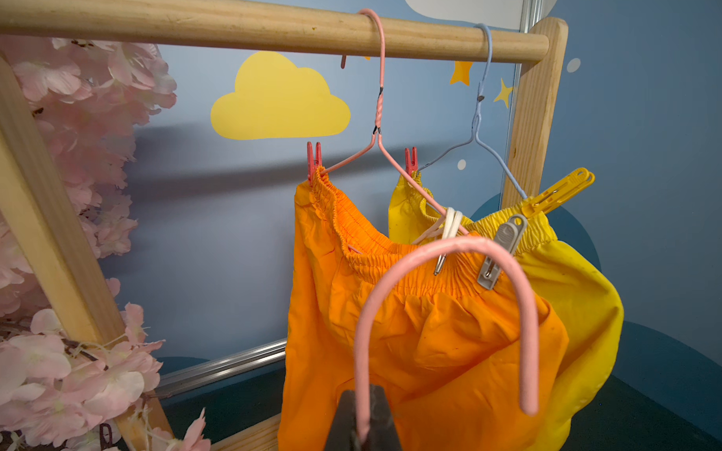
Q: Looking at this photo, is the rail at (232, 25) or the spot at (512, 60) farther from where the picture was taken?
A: spot at (512, 60)
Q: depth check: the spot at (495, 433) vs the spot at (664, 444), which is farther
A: spot at (664, 444)
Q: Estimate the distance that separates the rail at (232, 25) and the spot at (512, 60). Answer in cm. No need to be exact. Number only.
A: 29
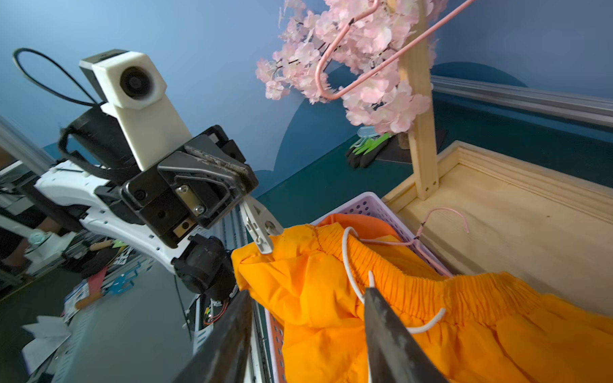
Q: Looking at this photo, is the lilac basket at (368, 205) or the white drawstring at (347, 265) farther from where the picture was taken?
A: lilac basket
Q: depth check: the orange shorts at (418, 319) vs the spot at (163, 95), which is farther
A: orange shorts at (418, 319)
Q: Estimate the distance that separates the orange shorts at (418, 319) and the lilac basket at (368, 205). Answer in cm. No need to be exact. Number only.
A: 24
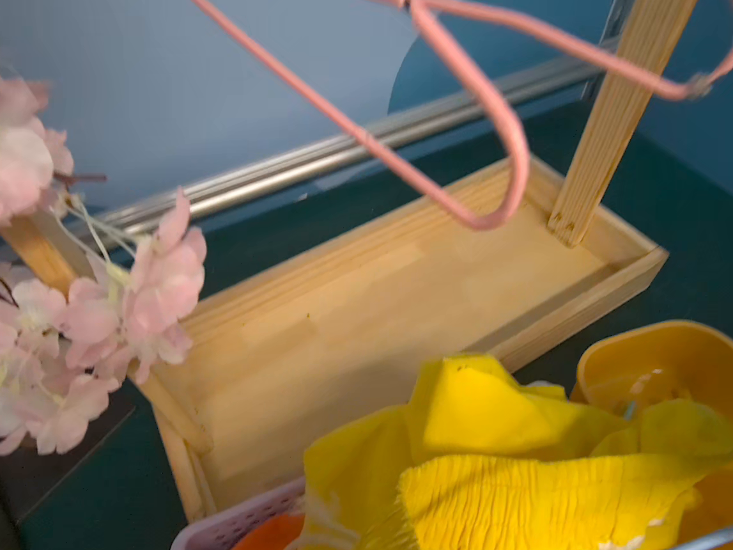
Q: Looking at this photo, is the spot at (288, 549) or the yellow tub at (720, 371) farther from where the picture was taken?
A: yellow tub at (720, 371)
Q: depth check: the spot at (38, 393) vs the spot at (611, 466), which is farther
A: spot at (611, 466)
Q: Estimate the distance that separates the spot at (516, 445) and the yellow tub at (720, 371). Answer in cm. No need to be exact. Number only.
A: 30
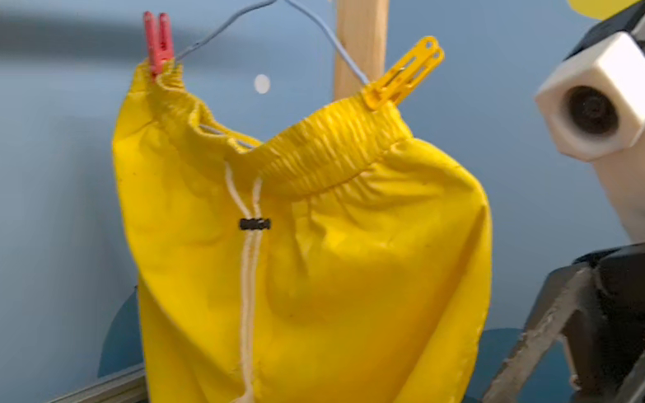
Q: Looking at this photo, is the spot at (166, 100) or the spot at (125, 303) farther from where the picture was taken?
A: spot at (125, 303)
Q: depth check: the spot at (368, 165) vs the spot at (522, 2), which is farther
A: spot at (522, 2)
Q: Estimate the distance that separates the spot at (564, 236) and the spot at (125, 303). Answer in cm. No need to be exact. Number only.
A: 55
